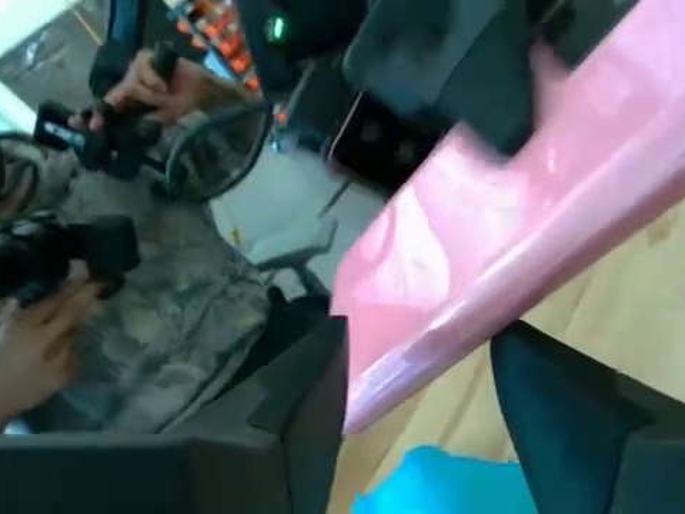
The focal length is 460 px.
For this image, determine the depth of point (330, 72).
Answer:
19.5 cm.
How do point (216, 267) and point (497, 253) compare, which is closer to the camera?
Answer:
Point (497, 253).
Give me the depth of point (80, 184).
Answer:
70.3 cm.
Can you see whether point (120, 443) or point (321, 316) is farther from the camera?
Answer:
Point (321, 316).
is point (574, 124) further away than 15 cm from cam
Yes or no?
Answer:
No.
